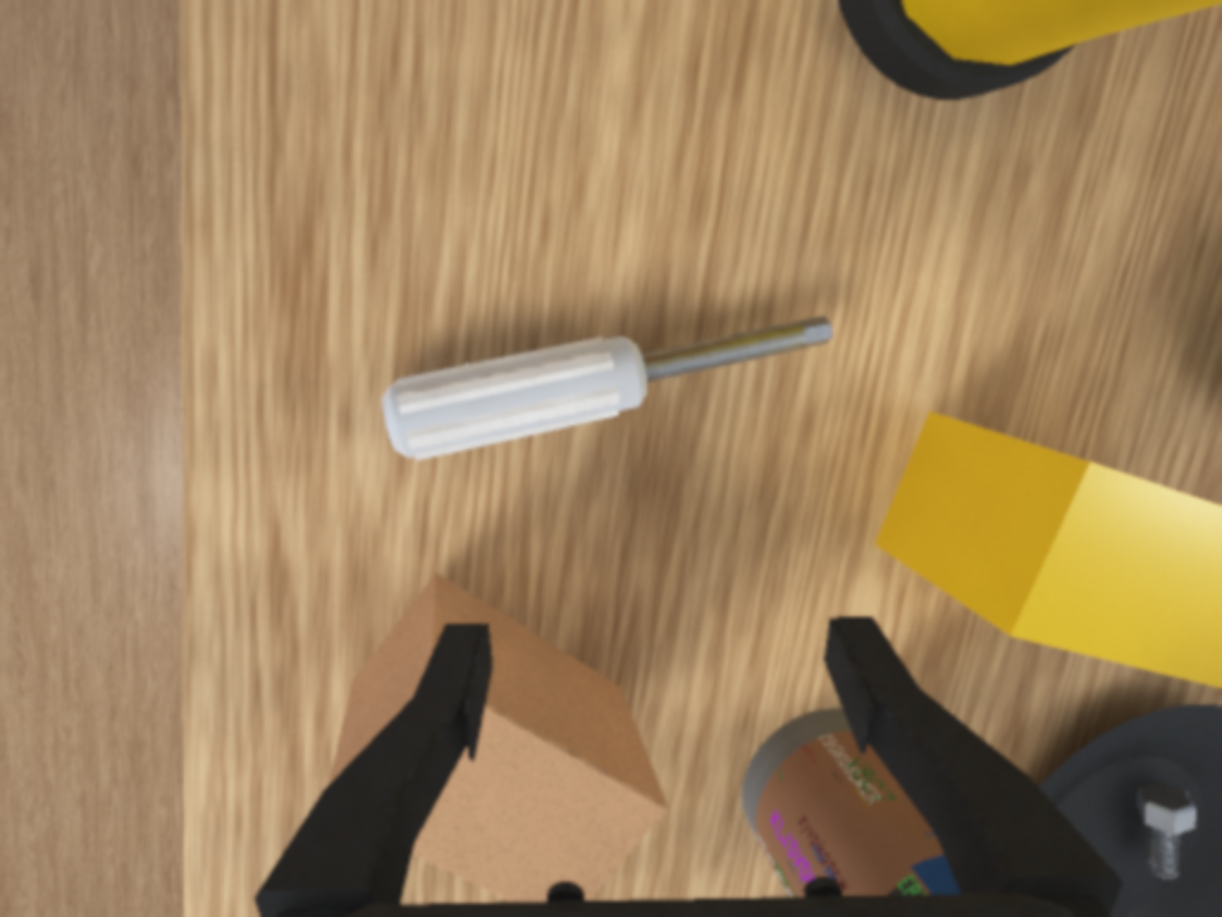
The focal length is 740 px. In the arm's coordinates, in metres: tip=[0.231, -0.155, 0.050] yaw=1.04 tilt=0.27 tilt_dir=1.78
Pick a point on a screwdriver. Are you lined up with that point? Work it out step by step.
Screwdriver: pixel (562, 385)
Spot straight below the gripper: (584, 506)
Error right in the picture ≈ -0.011 m
Error up in the picture ≈ 0.046 m
Picture right, in the arm's axes = (cos(yaw), sin(yaw)) = (cos(1.04), sin(1.04)) = (0.506, 0.862)
Picture up, in the arm's axes = (-sin(yaw), cos(yaw)) = (-0.862, 0.506)
Move = error right × picture right + error up × picture up = -0.011 × (0.506, 0.862) + 0.046 × (-0.862, 0.506) = (-0.045, 0.014) m
New position = tip + move = (0.231, -0.155) + (-0.045, 0.014) = (0.186, -0.141) m
Distance to move = √((-0.045)² + 0.014²) = 0.047 m
Lined up (within 0.02 m)? 0.047 ≥ 0.02, so no
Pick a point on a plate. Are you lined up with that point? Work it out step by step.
Plate: pixel (1118, 817)
Spot straight below the gripper: (584, 506)
Error right in the picture ≈ 0.248 m
Error up in the picture ≈ -0.173 m
Picture right, in the arm's axes = (cos(yaw), sin(yaw)) = (cos(1.04), sin(1.04)) = (0.506, 0.862)
Picture up, in the arm's axes = (-sin(yaw), cos(yaw)) = (-0.862, 0.506)
Move = error right × picture right + error up × picture up = 0.248 × (0.506, 0.862) + (-0.173) × (-0.862, 0.506) = (0.275, 0.126) m
New position = tip + move = (0.231, -0.155) + (0.275, 0.126) = (0.506, -0.029) m
Distance to move = √(0.275² + 0.126²) = 0.302 m
Lined up (within 0.02 m)? 0.302 ≥ 0.02, so no
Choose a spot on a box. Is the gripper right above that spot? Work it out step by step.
Box: pixel (533, 760)
Spot straight below the gripper: (584, 506)
Error right in the picture ≈ -0.027 m
Error up in the picture ≈ -0.049 m
Picture right, in the arm's axes = (cos(yaw), sin(yaw)) = (cos(1.04), sin(1.04)) = (0.506, 0.862)
Picture up, in the arm's axes = (-sin(yaw), cos(yaw)) = (-0.862, 0.506)
Move = error right × picture right + error up × picture up = -0.027 × (0.506, 0.862) + (-0.049) × (-0.862, 0.506) = (0.029, -0.048) m
New position = tip + move = (0.231, -0.155) + (0.029, -0.048) = (0.260, -0.203) m
Distance to move = √(0.029² + (-0.048)²) = 0.056 m
Lined up (within 0.02 m)? 0.056 ≥ 0.02, so no
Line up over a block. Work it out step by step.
Block: pixel (1063, 550)
Spot straight below the gripper: (584, 506)
Error right in the picture ≈ 0.126 m
Error up in the picture ≈ 0.001 m
Picture right, in the arm's axes = (cos(yaw), sin(yaw)) = (cos(1.04), sin(1.04)) = (0.506, 0.862)
Picture up, in the arm's axes = (-sin(yaw), cos(yaw)) = (-0.862, 0.506)
Move = error right × picture right + error up × picture up = 0.126 × (0.506, 0.862) + 0.001 × (-0.862, 0.506) = (0.063, 0.109) m
New position = tip + move = (0.231, -0.155) + (0.063, 0.109) = (0.294, -0.046) m
Distance to move = √(0.063² + 0.109²) = 0.126 m
Lined up before moving (within 0.02 m)? 0.126 ≥ 0.02, so no
